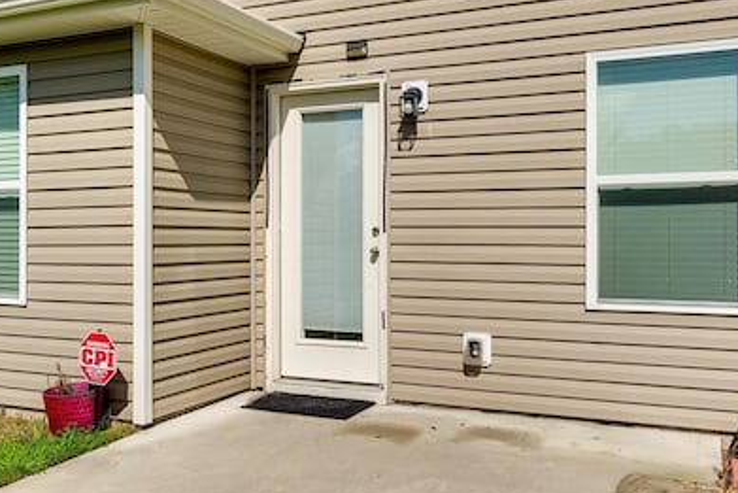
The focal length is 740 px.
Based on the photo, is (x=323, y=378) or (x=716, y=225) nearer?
(x=716, y=225)

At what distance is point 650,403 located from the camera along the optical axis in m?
4.34

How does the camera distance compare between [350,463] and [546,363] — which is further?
[546,363]

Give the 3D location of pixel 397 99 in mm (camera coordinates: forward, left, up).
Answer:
(4935, -183, 976)

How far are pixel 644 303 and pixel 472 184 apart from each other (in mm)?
1238

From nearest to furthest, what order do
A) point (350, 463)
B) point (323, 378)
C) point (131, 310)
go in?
point (350, 463) → point (131, 310) → point (323, 378)

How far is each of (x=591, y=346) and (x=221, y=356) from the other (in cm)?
242

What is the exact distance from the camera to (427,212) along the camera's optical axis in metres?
4.87

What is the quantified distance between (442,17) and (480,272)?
1660 millimetres

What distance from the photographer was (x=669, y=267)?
433cm

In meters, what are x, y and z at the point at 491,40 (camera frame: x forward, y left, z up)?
(4.69, -0.76, 1.29)

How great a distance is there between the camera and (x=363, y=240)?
5117 millimetres

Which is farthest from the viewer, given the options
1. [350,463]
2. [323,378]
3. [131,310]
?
[323,378]

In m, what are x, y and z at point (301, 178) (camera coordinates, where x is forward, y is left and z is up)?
(5.36, 0.50, 0.49)

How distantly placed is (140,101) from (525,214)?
7.97ft

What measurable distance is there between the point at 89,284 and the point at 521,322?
2.70 m

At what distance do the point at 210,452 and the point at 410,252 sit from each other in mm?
1824

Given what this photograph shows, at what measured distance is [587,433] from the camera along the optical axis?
14.0 feet

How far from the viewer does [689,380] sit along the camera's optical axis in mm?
4254

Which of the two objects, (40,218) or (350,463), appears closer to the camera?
(350,463)

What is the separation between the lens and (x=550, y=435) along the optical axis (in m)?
4.21

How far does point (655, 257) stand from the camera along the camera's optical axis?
4.35 m

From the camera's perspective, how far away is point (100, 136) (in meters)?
4.53
